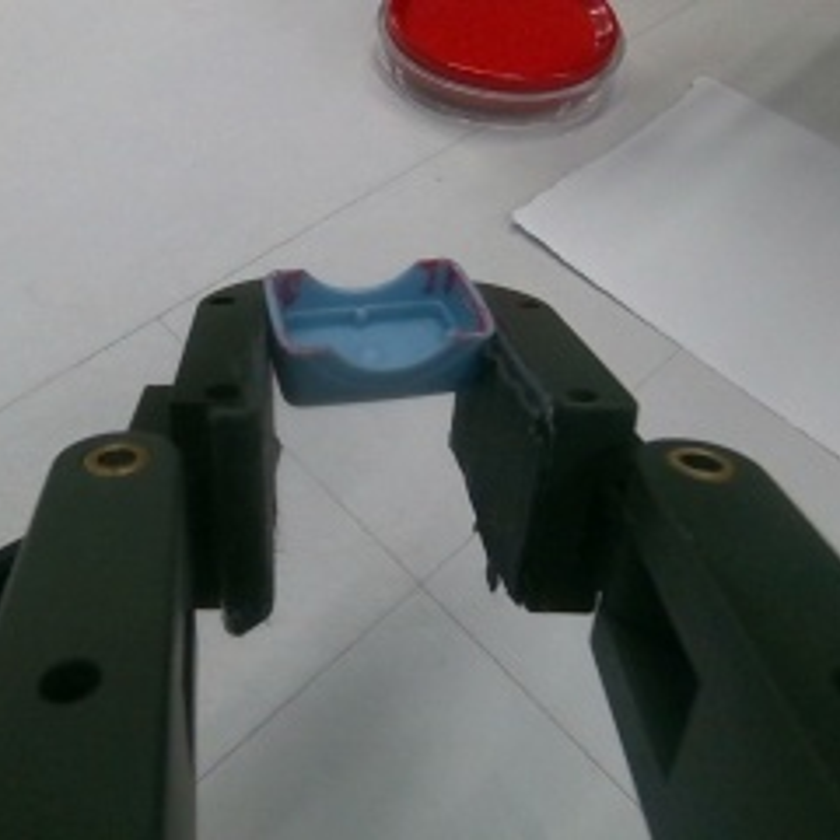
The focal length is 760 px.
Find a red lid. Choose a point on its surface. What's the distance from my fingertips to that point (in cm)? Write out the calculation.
Where the fingertips would meet: pixel (348, 387), depth ≈ 10.8 cm
Red lid: pixel (498, 43), depth ≈ 24.0 cm
Ahead = object depth - fingertip depth = 24.0 - 10.8 = 13.2 cm
Right of the fingertips ≈ 5.4 cm
Down from the fingertips ≈ -11.5 cm
Straight-line distance = √(ahead² + right² + down²) = √(13.2² + 5.4² + (-11.5)²) = 18.3 cm
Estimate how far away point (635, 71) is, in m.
0.257
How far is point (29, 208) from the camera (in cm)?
21.1
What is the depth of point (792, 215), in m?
0.219
